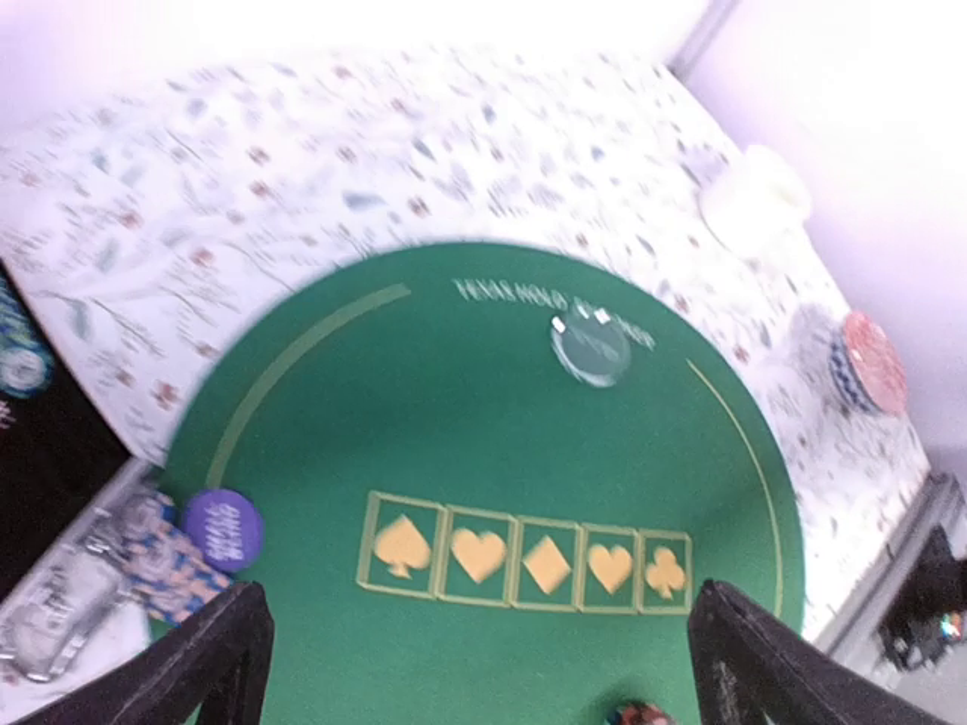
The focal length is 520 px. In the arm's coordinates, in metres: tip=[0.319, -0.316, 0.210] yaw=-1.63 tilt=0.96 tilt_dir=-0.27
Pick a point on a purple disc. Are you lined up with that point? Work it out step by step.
Purple disc: at (222, 521)
Going straight down, the gripper lands at: (380, 608)
Offset right in the picture: about -0.091 m
Offset up in the picture: about 0.039 m
Picture right, in the arm's axes = (cos(yaw), sin(yaw)) = (cos(-1.63), sin(-1.63)) = (-0.059, -0.998)
Picture up, in the arm's axes = (-sin(yaw), cos(yaw)) = (0.998, -0.059)
Move = offset right * picture right + offset up * picture up = -0.091 * (-0.059, -0.998) + 0.039 * (0.998, -0.059) = (0.044, 0.089) m
Target = tip + move = (0.319, -0.316) + (0.044, 0.089) = (0.363, -0.227) m
Length of the move = sqrt(0.044^2 + 0.089^2) = 0.099 m
Lined up (within 0.02 m)? 0.099 >= 0.02, so no
